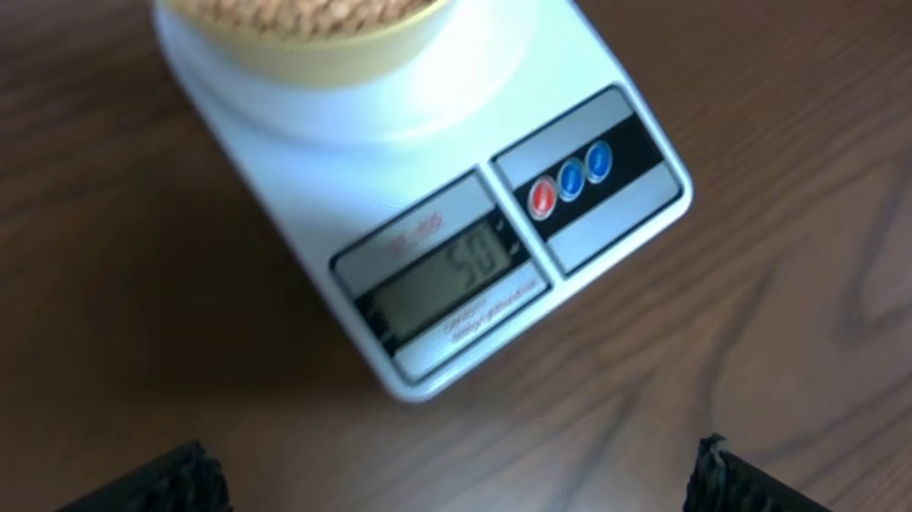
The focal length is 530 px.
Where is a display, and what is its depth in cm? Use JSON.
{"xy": [462, 266], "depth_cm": 20.0}
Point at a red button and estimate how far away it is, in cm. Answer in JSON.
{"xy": [545, 189], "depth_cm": 20.9}
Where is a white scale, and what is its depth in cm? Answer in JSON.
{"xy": [462, 181], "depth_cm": 20.3}
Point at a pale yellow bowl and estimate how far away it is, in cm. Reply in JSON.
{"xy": [335, 62], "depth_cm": 15.5}
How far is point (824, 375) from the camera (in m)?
0.23
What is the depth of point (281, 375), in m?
0.20
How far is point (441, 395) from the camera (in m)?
0.21
